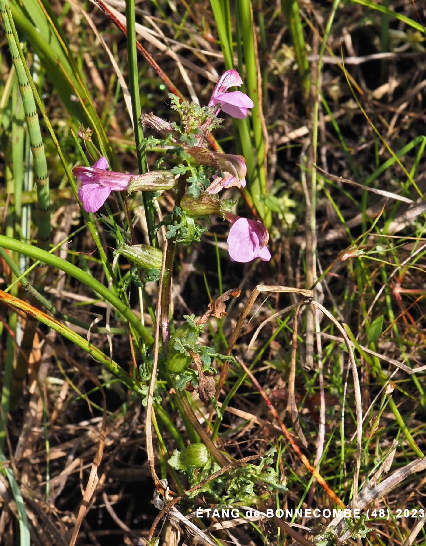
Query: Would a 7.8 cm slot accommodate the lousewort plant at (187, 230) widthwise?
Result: Yes
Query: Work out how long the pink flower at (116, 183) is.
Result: It measures roughly 2 cm.
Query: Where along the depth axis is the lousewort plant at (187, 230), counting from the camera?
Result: 17 cm or so.
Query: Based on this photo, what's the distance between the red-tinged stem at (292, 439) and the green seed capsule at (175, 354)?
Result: Around 5 cm.
